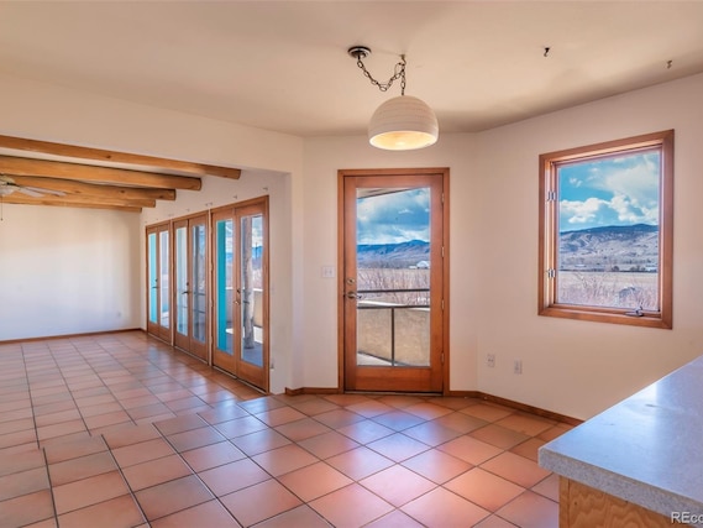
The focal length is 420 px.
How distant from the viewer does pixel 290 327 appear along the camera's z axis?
166 inches

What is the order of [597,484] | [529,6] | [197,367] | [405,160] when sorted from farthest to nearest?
[197,367] > [405,160] > [529,6] > [597,484]

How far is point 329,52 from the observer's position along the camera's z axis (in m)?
2.48

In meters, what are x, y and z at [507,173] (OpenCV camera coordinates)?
(1.42, -0.82, 3.81)

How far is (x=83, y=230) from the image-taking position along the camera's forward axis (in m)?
7.78

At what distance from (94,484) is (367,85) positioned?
122 inches

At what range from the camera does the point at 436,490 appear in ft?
8.09

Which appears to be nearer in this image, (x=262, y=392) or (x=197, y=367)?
(x=262, y=392)

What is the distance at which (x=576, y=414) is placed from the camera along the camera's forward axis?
11.1ft

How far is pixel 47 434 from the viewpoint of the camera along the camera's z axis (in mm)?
3348

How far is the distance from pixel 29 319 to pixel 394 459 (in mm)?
7375

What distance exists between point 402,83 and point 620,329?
94.5 inches

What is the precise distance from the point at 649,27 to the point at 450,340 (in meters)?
2.81

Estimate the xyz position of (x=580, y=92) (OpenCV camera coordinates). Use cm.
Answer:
(167, -126, 306)

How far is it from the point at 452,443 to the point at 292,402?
1.60 m

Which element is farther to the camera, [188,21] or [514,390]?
[514,390]

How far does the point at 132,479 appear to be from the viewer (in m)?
2.60

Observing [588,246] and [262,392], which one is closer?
[588,246]

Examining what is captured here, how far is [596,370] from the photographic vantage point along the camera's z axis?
3.24m

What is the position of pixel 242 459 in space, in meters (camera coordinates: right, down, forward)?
(-0.74, 1.33, 2.87)

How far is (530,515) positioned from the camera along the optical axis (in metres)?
2.21

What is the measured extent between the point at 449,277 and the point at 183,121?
2.75 m

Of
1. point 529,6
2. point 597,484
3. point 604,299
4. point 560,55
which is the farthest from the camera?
point 604,299
